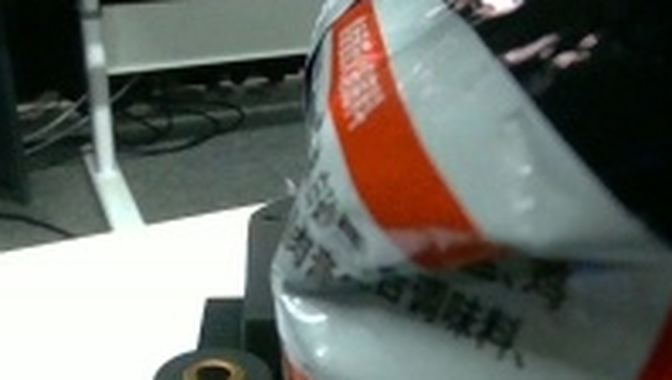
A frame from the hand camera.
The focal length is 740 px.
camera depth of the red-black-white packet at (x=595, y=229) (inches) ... 1.9
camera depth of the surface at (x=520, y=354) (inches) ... 2.2
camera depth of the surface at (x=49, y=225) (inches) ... 59.3
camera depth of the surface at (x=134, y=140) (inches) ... 71.7
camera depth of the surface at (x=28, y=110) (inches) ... 71.8
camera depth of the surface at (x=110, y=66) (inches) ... 62.1
